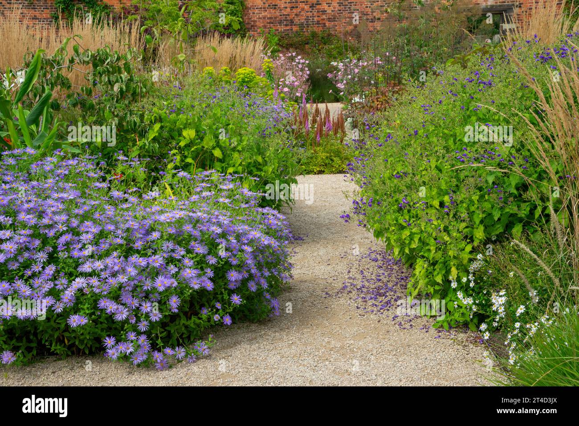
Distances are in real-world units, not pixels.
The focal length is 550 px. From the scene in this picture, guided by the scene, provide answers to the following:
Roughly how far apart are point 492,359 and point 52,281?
251 centimetres

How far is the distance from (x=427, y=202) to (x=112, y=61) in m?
3.90

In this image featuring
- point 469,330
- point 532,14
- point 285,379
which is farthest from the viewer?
point 532,14

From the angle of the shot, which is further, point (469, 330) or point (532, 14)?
point (532, 14)

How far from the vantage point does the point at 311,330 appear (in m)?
3.60

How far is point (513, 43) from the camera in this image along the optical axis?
581 cm

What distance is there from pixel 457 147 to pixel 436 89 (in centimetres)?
105

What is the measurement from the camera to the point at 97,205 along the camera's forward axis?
3477mm

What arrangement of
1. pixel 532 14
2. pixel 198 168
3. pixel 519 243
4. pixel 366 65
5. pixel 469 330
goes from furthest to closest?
pixel 366 65 → pixel 532 14 → pixel 198 168 → pixel 469 330 → pixel 519 243

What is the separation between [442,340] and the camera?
135 inches

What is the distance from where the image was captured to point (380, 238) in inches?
216

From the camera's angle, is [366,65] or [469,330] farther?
[366,65]

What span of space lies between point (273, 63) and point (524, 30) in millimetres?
7642

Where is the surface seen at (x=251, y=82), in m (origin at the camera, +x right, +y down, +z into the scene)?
(-0.56, -1.95, 8.17)

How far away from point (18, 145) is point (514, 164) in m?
3.78

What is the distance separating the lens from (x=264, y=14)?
65.6 feet

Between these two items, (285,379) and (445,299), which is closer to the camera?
(285,379)

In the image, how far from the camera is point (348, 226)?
598 centimetres

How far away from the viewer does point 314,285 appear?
439 centimetres

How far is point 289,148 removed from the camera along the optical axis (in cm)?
614

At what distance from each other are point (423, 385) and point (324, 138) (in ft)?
21.7

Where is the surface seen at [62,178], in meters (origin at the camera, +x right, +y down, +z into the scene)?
(-1.57, -0.24, 3.79)

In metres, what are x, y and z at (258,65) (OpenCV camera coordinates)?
(-0.58, -2.75, 10.18)
